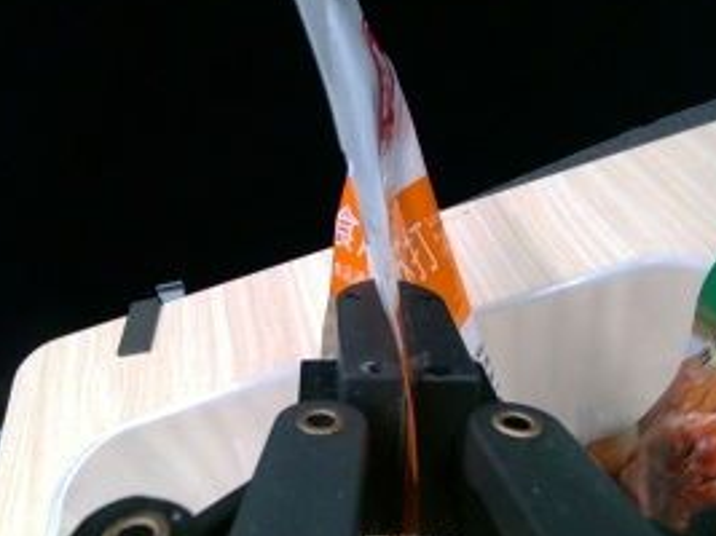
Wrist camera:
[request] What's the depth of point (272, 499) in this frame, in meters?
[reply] Depth: 0.056 m.
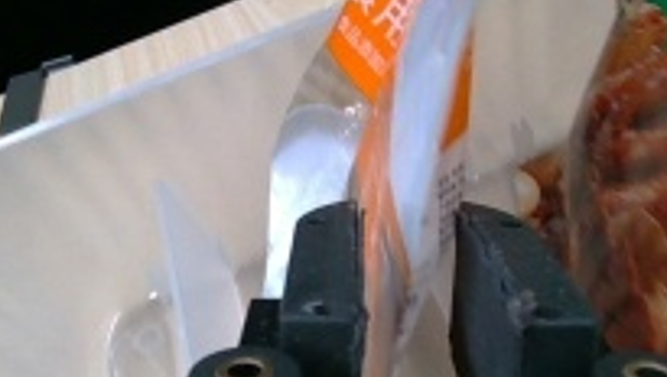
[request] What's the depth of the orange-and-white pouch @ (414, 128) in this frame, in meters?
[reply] Depth: 0.097 m.
